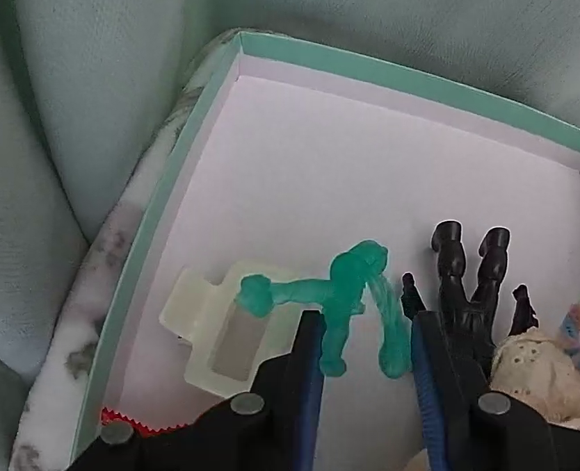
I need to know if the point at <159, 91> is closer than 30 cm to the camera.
yes
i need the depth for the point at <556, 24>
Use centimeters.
16.2 cm or so.
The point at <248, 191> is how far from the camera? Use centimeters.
Around 20.1 cm.
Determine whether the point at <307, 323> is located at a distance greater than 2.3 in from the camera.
yes
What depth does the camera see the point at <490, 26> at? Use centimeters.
Approximately 17.9 cm.
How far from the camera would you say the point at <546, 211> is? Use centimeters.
Roughly 21.0 cm from the viewpoint.
